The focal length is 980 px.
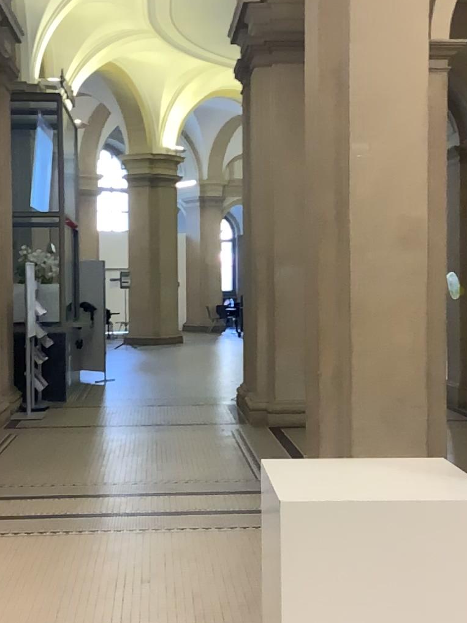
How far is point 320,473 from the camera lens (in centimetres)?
277

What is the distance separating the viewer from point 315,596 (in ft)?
8.52

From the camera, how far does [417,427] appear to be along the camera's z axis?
10.5 ft

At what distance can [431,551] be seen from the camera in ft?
8.57

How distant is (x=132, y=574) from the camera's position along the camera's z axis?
16.3 feet
